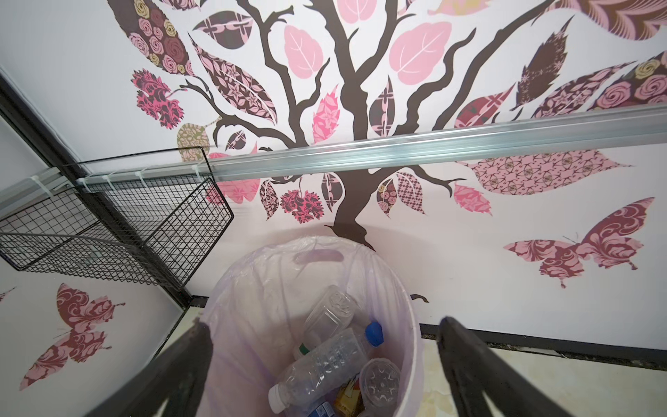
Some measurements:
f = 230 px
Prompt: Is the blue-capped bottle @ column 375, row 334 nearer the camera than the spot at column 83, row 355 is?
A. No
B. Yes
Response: B

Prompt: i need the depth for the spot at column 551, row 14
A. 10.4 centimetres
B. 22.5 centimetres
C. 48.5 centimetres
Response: B

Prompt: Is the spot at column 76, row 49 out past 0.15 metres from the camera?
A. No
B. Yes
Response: B

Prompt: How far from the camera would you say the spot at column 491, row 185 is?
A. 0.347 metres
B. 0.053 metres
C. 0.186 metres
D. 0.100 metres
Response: A

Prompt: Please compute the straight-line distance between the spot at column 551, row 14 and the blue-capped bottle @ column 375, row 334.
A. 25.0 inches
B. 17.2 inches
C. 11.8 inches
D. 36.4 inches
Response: B

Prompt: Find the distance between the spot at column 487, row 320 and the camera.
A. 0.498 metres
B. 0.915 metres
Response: A

